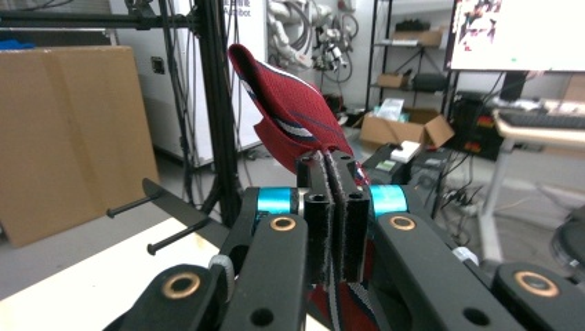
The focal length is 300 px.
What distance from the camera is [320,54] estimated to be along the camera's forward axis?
2.783m

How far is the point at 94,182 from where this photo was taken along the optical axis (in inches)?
63.56

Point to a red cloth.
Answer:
[297, 117]

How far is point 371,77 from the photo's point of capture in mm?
3021

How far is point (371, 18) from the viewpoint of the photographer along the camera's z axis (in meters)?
2.845

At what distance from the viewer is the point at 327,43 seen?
278.9cm

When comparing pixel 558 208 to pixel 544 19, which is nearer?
pixel 544 19

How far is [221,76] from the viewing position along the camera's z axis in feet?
3.762

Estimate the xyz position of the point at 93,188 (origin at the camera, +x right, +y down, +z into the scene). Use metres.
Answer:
(-1.082, 0.126, 1.621)

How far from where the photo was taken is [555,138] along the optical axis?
93.2 cm

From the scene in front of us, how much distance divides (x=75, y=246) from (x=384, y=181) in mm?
1550

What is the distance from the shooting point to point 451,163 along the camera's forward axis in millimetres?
1529

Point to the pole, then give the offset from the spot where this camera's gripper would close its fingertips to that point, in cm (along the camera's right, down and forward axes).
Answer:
(213,104), offset (-32.3, -25.0, 108.1)

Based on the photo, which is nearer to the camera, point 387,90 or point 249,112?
point 249,112

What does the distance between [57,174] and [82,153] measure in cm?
14.7

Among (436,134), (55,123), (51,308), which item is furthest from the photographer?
(436,134)

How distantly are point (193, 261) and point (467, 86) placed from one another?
9.032 ft

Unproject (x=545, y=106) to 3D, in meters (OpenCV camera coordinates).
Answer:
(1.038, -0.239, 1.218)

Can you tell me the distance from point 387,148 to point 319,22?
177.7 centimetres
